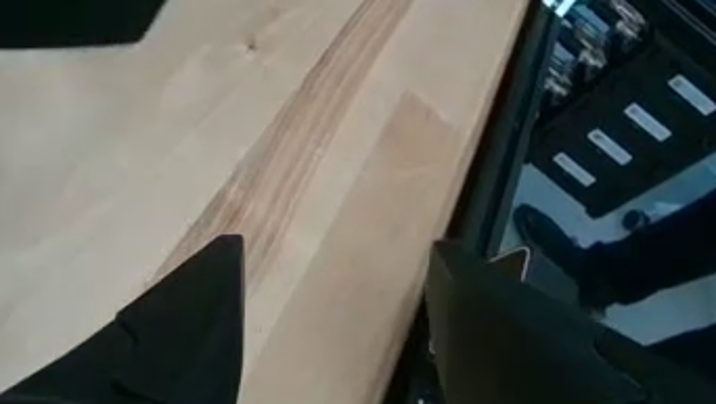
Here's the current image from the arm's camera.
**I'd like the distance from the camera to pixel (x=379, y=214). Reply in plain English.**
The camera is separated from pixel (x=379, y=214) by 31.8 centimetres.

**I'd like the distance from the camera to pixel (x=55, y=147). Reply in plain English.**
The camera is separated from pixel (x=55, y=147) by 23.8 centimetres.

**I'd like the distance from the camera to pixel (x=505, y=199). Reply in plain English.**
The camera is separated from pixel (x=505, y=199) by 36.6 centimetres.

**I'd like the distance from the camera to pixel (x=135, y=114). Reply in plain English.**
The camera is separated from pixel (x=135, y=114) by 26.6 centimetres.

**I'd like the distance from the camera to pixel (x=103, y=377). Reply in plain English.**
The camera is separated from pixel (x=103, y=377) by 6.1 centimetres.

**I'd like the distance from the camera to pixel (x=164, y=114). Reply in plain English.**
The camera is separated from pixel (x=164, y=114) by 27.4 centimetres.

